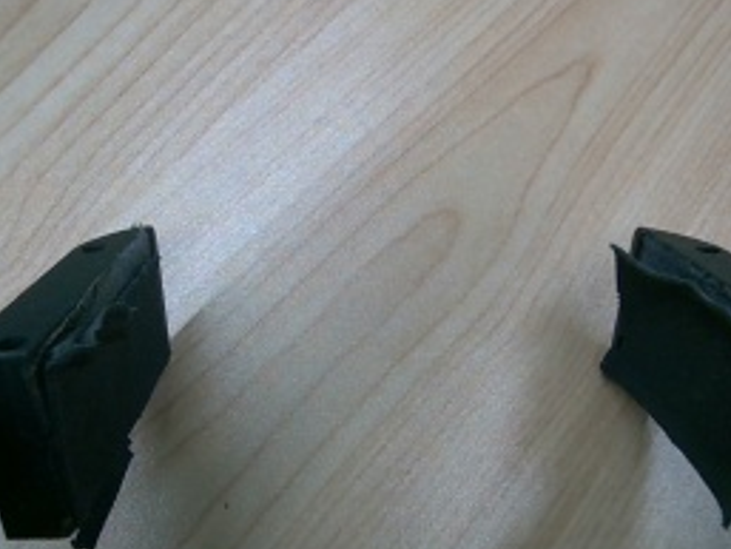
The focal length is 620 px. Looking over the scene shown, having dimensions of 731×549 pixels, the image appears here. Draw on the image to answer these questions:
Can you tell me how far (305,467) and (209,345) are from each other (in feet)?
0.084

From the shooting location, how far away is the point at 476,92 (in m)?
0.127

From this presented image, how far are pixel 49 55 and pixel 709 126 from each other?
0.136 metres

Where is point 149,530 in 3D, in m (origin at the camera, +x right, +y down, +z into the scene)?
(-0.032, 0.037, 0.088)

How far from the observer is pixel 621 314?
0.092 m

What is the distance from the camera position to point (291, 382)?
9.8cm

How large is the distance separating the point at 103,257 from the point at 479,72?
0.085m

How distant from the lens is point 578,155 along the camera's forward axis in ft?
0.396

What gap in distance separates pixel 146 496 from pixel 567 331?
0.236ft

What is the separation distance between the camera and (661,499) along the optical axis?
0.305 ft

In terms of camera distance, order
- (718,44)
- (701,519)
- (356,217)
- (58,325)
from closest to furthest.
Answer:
(58,325) < (701,519) < (356,217) < (718,44)

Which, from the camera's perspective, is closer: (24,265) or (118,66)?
(24,265)

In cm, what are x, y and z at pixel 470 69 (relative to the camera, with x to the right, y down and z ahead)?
(2.2, -4.3, 12.9)

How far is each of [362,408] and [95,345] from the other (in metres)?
0.043

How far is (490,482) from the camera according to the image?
0.093 meters

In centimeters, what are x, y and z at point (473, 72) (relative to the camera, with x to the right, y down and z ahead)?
(2.2, -4.2, 12.9)

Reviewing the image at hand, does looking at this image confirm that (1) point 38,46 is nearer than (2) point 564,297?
No

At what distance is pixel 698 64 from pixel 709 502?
90 mm

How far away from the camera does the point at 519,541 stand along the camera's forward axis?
0.089 meters

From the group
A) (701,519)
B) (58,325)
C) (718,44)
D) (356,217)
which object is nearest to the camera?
(58,325)

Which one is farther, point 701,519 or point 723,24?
point 723,24

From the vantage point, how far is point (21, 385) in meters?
0.060

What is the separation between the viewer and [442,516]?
0.297ft
